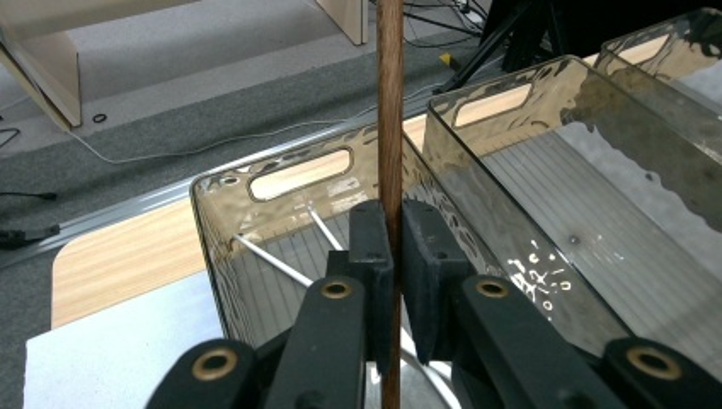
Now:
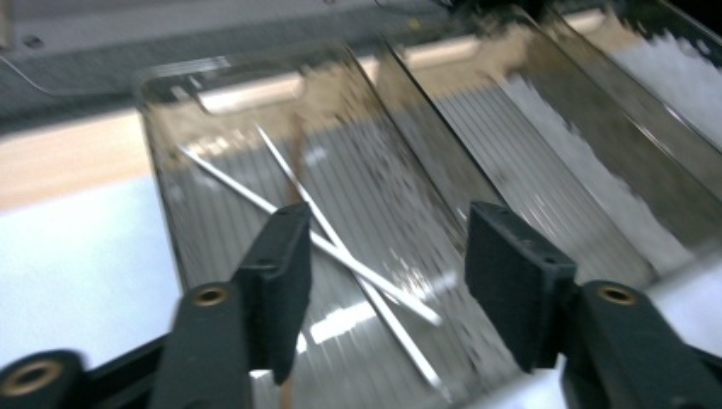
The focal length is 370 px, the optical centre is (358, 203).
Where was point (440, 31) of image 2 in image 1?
[485, 87]
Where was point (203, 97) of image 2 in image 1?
[253, 185]
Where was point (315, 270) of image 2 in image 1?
hidden
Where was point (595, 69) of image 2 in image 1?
[669, 107]
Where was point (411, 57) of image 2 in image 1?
[455, 115]
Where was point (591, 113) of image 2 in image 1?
[674, 159]
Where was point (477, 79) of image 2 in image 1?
[531, 128]
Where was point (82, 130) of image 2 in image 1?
[140, 220]
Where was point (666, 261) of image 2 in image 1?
out of view
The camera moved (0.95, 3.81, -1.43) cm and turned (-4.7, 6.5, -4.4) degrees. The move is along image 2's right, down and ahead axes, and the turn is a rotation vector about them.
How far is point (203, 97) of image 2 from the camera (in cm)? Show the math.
In image 1: (253, 185)
Lens distortion: small
With the camera's turn undone = (253, 185) rotated by (4.7, -6.5, 4.4) degrees = (208, 143)
Shift in y = 143 - 97 = 46 px
Pixels from centre = 143 - 203 = -60 px
Depth = (focal length * move down - pixels from centre * move ahead) / shift = (370 * 3.81 - (-60) * (-1.43)) / 46 = (1409.7 - 85.8) / 46 = 1323.9 / 46 = 28.8 cm
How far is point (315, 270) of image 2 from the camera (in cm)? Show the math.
In image 1: hidden, so can't triangulate
Depth by eye ~ 26.7 cm
